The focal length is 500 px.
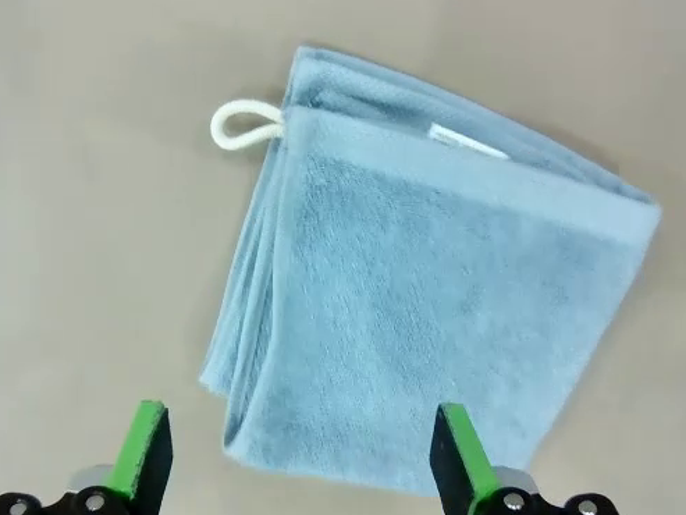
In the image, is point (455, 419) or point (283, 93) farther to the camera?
point (283, 93)

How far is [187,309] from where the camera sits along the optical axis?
24.3 centimetres

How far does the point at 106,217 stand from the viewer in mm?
229

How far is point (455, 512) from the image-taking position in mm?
102

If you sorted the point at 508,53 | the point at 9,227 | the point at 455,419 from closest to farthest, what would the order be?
the point at 455,419 < the point at 508,53 < the point at 9,227

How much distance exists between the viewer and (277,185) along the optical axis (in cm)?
21.1

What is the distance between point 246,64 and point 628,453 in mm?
299

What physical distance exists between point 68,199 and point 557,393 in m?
0.27

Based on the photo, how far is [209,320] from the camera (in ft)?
0.80

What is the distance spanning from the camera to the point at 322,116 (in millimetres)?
195

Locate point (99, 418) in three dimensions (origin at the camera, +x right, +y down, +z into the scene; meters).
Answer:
(-0.149, 0.100, 0.274)

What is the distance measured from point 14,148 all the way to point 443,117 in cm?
21.3

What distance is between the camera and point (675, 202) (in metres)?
0.21

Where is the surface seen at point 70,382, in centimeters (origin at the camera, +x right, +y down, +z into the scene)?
(-16.4, 7.6, 26.7)

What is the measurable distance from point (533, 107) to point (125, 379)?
252 mm

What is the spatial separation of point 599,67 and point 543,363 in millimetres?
142

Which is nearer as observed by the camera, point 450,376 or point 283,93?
point 283,93

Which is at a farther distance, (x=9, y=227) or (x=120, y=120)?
(x=9, y=227)

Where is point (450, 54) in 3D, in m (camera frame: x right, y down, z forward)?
(0.045, -0.083, 0.194)

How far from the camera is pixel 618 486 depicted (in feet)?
0.88

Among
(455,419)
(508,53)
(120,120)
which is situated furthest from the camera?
(120,120)

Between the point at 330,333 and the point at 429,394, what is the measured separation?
60 mm

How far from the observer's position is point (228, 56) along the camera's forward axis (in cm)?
19.9
